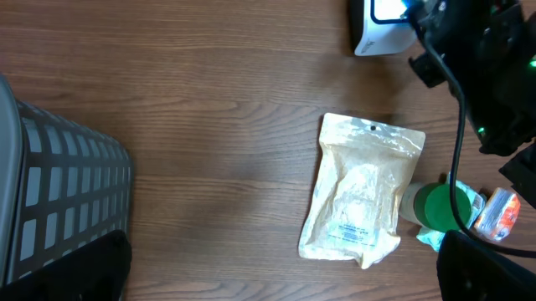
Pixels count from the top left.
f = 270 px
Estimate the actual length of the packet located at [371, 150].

21.7 centimetres

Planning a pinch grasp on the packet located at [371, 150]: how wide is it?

13.1 centimetres

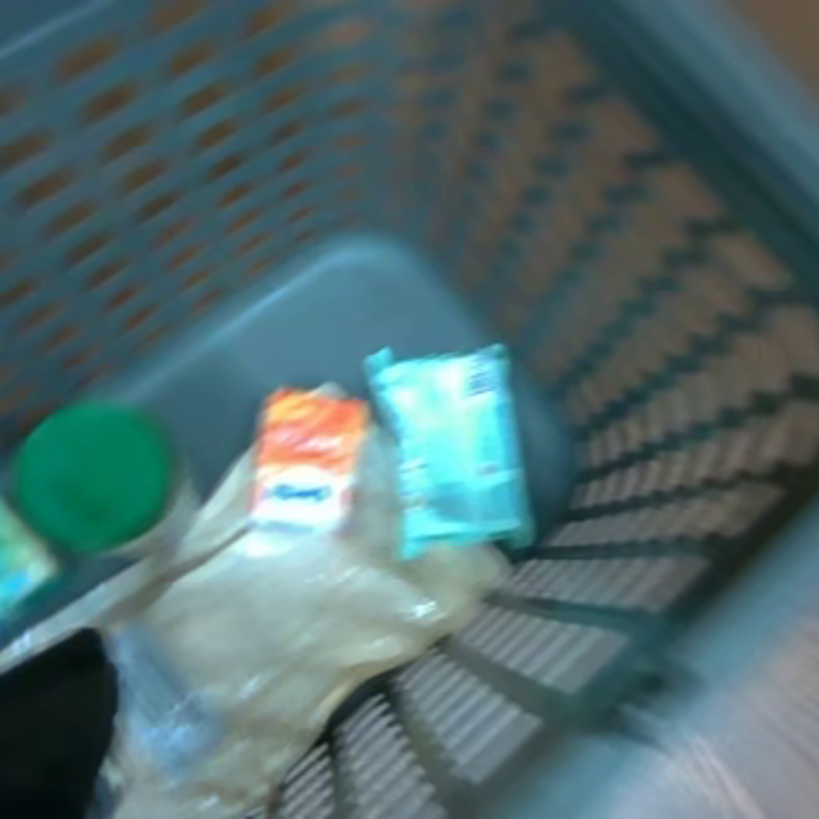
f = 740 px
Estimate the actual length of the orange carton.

7.6 centimetres

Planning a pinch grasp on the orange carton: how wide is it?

5.3 centimetres

